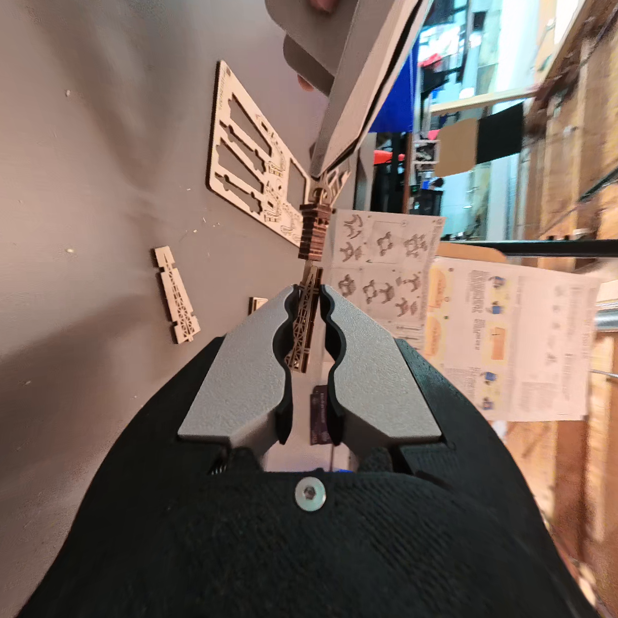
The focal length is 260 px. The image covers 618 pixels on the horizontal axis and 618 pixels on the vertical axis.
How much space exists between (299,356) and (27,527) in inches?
5.26

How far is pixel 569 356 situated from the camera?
1.707 ft

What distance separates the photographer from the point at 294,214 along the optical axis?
302mm

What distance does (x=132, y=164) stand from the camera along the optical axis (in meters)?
0.136

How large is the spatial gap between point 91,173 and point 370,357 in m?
0.145

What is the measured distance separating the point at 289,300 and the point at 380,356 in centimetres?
4.9

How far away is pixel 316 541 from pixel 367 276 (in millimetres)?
422

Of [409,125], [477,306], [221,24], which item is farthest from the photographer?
[409,125]

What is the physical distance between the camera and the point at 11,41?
9.4 cm

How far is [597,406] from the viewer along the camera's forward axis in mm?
3969

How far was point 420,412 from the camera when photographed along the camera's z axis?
6.9cm

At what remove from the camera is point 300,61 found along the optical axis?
0.137 meters

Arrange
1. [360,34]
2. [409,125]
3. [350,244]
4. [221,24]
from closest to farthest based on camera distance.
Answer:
[360,34] < [221,24] < [350,244] < [409,125]

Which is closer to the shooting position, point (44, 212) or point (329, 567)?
point (329, 567)

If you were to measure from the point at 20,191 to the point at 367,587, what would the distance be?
15.6cm

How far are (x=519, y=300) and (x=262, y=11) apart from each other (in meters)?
0.559

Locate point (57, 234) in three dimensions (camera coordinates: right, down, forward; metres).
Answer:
(-0.104, -0.031, 0.109)

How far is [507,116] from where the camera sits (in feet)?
5.098

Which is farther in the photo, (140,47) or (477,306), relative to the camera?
(477,306)

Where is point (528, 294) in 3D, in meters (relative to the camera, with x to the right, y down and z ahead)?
(0.412, -0.026, 0.494)

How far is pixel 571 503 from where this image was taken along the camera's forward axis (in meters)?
4.210

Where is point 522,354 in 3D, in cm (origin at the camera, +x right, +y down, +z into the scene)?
(40.0, 8.5, 49.2)
